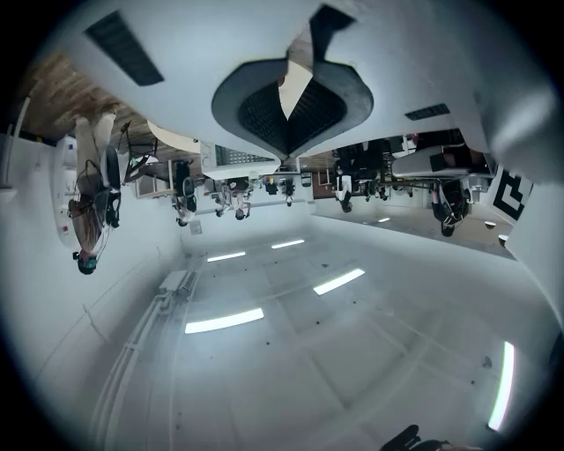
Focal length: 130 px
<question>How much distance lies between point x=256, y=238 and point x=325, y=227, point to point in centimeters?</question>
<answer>275</answer>
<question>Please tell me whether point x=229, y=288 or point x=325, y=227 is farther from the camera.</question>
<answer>point x=325, y=227</answer>
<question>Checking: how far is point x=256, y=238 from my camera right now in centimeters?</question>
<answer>524</answer>
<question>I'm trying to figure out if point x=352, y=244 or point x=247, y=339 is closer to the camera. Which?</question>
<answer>point x=247, y=339</answer>
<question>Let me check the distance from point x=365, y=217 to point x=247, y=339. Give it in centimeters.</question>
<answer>561</answer>
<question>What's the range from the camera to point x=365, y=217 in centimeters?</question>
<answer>504</answer>
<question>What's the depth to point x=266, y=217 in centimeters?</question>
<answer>524</answer>
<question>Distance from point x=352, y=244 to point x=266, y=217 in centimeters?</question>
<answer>327</answer>
